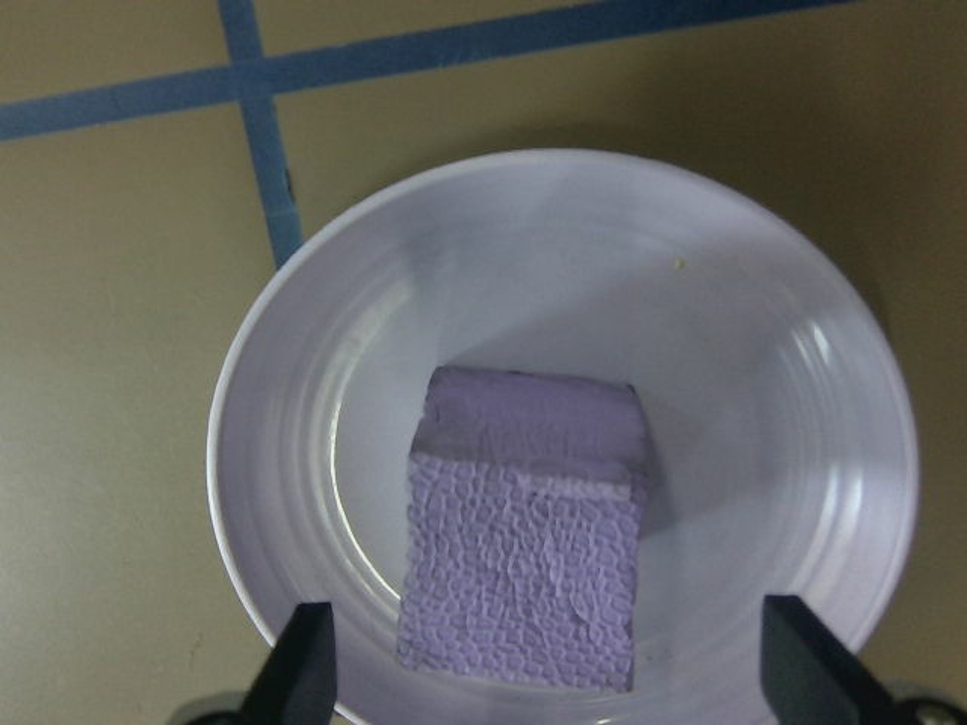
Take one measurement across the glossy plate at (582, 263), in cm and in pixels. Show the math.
Actual span ≈ 20.0 cm
Edge pixels: (209, 437), (914, 437)
Span in the image = 914 - 209 = 705 px
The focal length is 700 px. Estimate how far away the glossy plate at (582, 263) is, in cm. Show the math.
Depth = focal length · actual span / span in the image = 700 · 20.0 / 705 = 19.9 cm
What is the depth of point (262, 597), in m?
0.22
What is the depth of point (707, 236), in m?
0.19
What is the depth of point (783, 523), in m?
0.22
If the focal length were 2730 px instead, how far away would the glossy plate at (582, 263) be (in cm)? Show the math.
Depth = focal length · actual span / span in the image = 2730 · 20.0 / 705 = 77.4 cm
